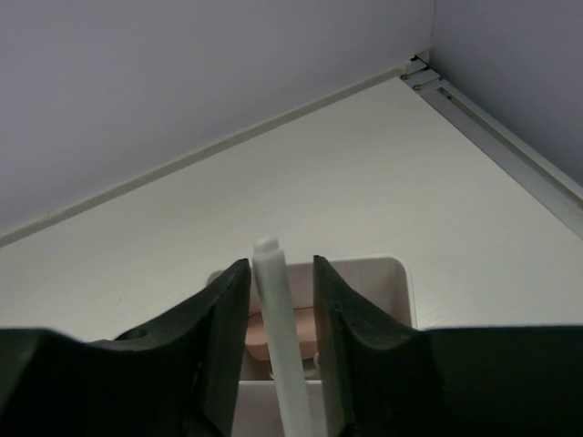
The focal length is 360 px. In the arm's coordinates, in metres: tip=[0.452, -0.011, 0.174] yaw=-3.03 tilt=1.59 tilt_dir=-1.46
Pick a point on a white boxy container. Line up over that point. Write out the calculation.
White boxy container: pixel (381, 278)
Going straight down, the gripper lands at: (282, 270)
Offset right in the image ≈ 0.040 m
Offset up in the image ≈ 0.006 m (as if seen from straight overhead; perspective puts the point's pixel below the landing spot)
Image right, in the arm's axes = (cos(yaw), sin(yaw)) = (cos(-3.03), sin(-3.03)) = (-0.994, -0.111)
Image up, in the arm's axes = (-sin(yaw), cos(yaw)) = (0.111, -0.994)
Move = offset right * image right + offset up * image up = 0.040 * (-0.994, -0.111) + 0.006 * (0.111, -0.994) = (-0.039, -0.010) m
Goal = tip + move = (0.452, -0.011) + (-0.039, -0.010) = (0.413, -0.021) m
Distance to move = sqrt((-0.039)^2 + (-0.010)^2) = 0.040 m
Lined up already (within 0.02 m)? 0.040 >= 0.02, so no
